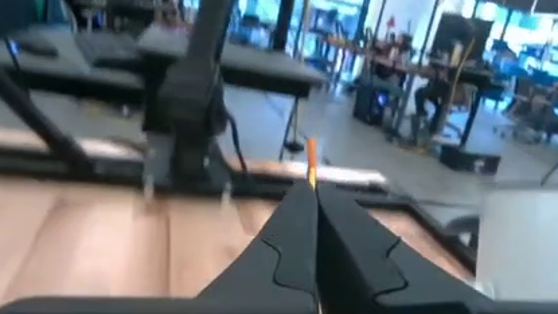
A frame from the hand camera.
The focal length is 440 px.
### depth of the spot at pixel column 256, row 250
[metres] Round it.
Roughly 0.07 m.

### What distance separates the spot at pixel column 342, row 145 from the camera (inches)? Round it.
Roughly 172 in.

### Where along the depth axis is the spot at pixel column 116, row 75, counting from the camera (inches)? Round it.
Roughly 38 in.

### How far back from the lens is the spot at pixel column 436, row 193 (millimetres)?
Roughly 3573 mm.

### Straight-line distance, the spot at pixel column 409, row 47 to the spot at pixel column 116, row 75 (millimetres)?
Roughly 4742 mm.

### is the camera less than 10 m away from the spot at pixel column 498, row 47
Yep.

